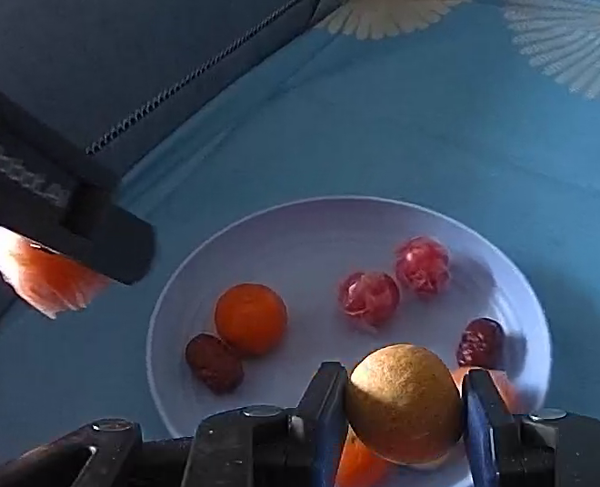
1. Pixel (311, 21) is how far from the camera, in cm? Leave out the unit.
61.8
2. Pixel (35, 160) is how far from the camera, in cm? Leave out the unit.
10.9
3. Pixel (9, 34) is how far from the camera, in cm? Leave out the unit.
36.2
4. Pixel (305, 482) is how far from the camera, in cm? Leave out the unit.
9.8
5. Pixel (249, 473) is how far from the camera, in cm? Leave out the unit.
8.3
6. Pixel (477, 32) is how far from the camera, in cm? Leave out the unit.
57.7
